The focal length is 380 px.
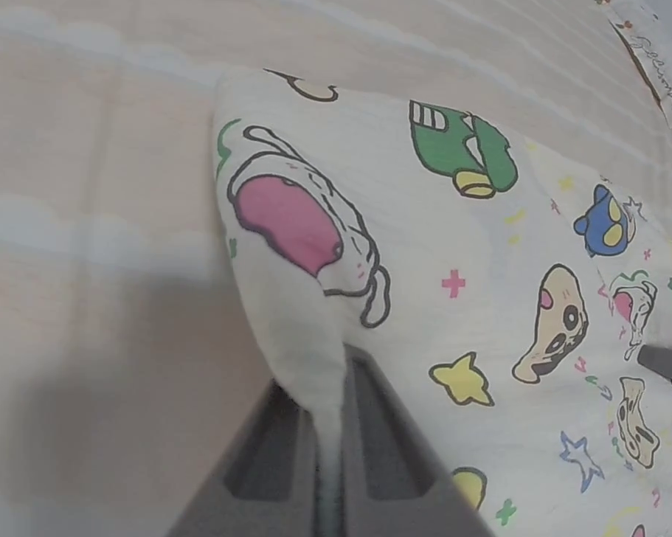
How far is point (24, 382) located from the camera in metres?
0.09

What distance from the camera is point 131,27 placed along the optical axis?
12.1cm

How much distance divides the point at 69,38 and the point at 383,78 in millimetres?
150

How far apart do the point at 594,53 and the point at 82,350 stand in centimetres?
66.9

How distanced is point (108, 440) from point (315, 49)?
0.18 metres

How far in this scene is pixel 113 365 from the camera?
0.320ft

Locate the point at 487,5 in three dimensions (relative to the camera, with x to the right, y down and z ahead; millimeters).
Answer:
(153, -244, 295)

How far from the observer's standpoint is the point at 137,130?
11.6 centimetres

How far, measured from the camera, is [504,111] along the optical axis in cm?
23.3

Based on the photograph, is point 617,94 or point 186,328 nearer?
point 186,328

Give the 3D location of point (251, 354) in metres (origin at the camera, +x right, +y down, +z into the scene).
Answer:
(-0.025, 0.027, 0.118)

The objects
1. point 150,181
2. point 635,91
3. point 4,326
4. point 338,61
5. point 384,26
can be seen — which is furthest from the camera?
point 635,91

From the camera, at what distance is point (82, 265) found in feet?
0.33

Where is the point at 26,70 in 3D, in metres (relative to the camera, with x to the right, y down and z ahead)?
(-0.110, -0.061, 0.097)

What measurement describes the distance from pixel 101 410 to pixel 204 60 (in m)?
0.13

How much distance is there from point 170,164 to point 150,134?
1.3 centimetres

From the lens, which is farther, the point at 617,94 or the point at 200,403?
the point at 617,94

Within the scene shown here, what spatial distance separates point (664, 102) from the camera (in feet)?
1.88

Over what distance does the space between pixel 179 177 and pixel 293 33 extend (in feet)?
0.33

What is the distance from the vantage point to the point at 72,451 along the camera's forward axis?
87 mm

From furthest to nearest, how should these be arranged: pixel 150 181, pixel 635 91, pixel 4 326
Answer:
pixel 635 91
pixel 150 181
pixel 4 326

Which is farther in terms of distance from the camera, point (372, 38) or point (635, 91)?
point (635, 91)

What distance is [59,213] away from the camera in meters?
0.10
